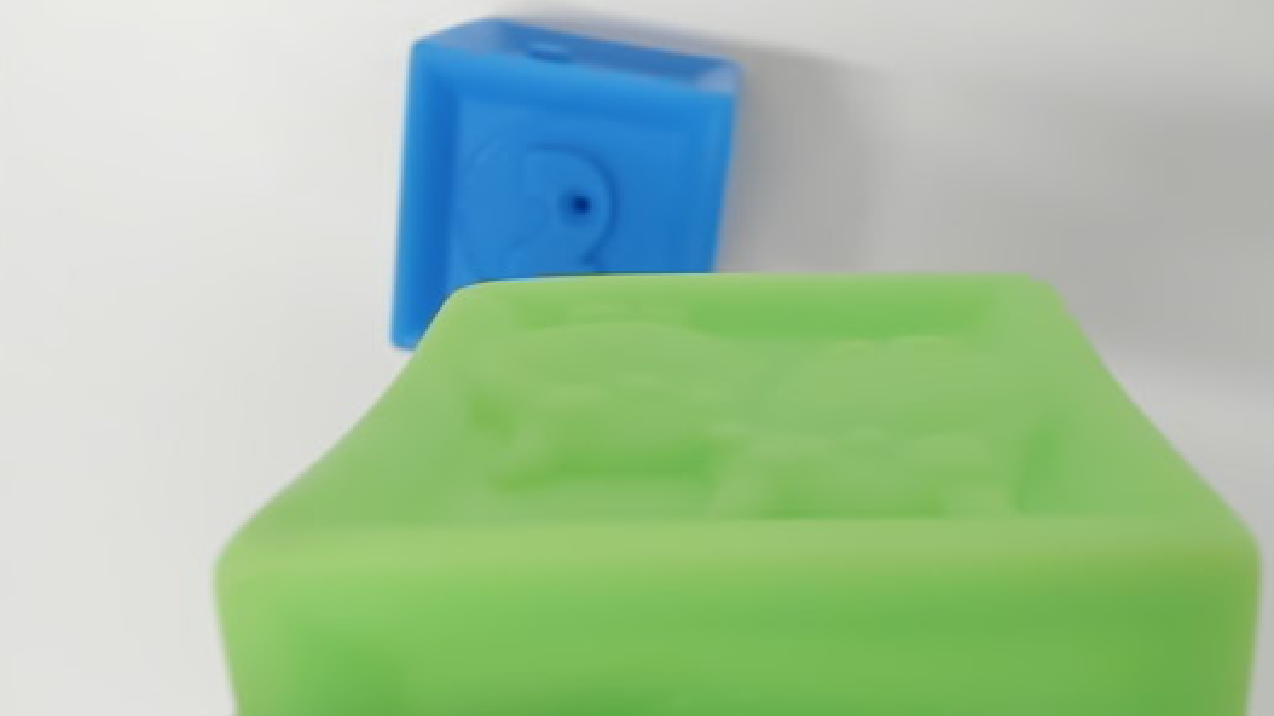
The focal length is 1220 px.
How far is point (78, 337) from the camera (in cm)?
26.9
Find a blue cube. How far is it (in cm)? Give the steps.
Location: (562, 153)
Opposite edges: (405, 180), (721, 201)
Apparent size = √((721 − 405)² + (201 − 180)²) = 317 px
Real size ≈ 5.3 cm
Distance from the camera = focal length × real size ÷ apparent size = 1220 × 5.3 ÷ 317 = 20.4 cm
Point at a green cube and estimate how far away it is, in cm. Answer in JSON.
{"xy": [697, 581], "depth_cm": 7.0}
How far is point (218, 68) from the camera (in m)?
0.253
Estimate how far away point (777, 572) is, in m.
0.071
